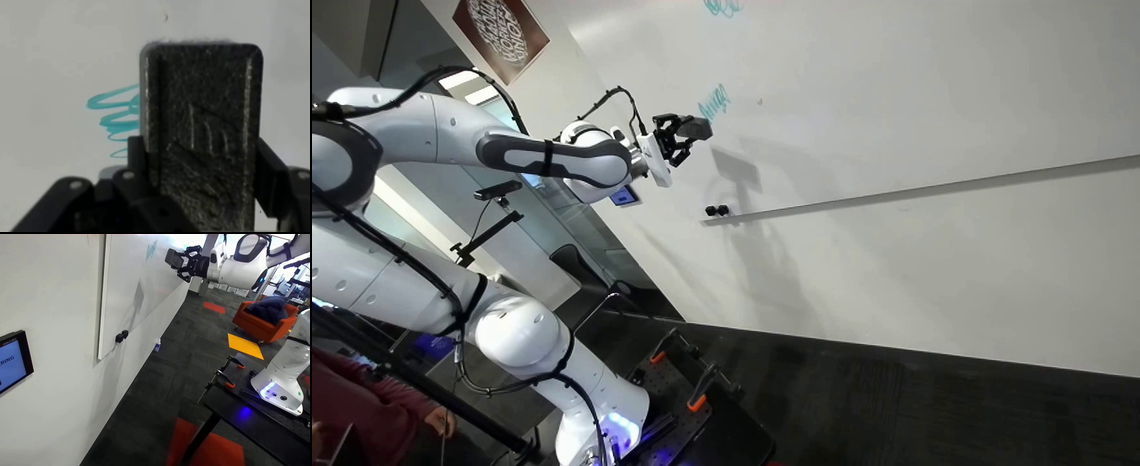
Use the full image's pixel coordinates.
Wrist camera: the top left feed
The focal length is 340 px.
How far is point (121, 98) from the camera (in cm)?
28.3
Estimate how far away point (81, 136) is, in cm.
28.5
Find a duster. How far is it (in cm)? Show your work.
Position in the image: (202, 114)
Endpoints: (141, 134), (258, 138)
Size in the image = √((258 − 141)² + (138 − 134)²) = 117 px
Physical size ≈ 4.9 cm
Depth = focal length × physical size ÷ size in the image = 340 × 4.9 ÷ 117 = 14.2 cm
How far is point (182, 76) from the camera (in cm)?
13.9
